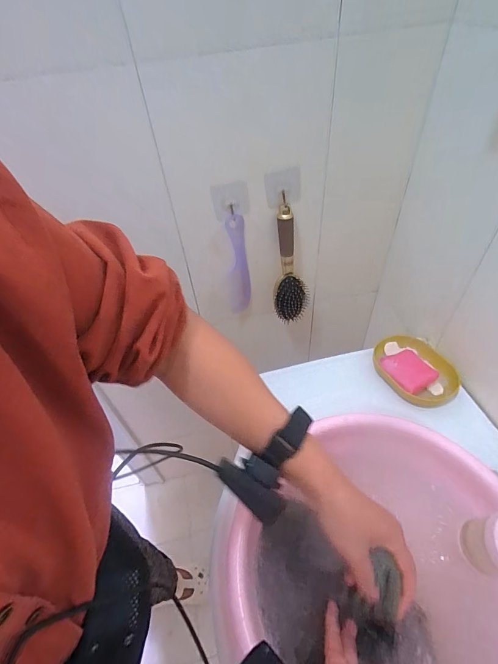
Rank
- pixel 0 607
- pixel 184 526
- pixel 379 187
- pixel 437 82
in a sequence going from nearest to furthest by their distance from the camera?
pixel 0 607 < pixel 437 82 < pixel 379 187 < pixel 184 526

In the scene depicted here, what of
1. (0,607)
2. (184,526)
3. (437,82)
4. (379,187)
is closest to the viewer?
(0,607)

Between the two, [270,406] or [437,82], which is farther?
[437,82]

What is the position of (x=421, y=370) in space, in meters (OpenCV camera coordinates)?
(0.269, 0.060, 0.530)

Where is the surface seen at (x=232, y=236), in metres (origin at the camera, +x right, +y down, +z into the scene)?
(-0.028, -0.162, 0.574)

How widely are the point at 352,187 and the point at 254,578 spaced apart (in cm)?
66.3

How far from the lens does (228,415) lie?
32.6 centimetres

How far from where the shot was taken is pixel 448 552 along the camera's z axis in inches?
16.17

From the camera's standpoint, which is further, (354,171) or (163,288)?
(354,171)

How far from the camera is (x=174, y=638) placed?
92.9 cm

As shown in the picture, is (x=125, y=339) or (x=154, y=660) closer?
(x=125, y=339)

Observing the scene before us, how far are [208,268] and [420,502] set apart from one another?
1.651 ft

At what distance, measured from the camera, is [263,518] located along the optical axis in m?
0.31

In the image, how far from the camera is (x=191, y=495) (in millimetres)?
1156

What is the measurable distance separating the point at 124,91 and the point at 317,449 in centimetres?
45.6

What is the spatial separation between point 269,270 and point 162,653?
1.05 meters

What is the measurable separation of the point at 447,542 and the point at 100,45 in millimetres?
700

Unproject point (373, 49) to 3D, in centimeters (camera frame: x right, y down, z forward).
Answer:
(18.2, -41.2, 49.5)

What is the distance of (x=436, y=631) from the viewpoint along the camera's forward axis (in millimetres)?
370

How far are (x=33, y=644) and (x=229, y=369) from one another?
254 millimetres

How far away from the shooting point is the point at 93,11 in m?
0.35

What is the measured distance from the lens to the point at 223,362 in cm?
32.1

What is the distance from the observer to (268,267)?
2.148 feet
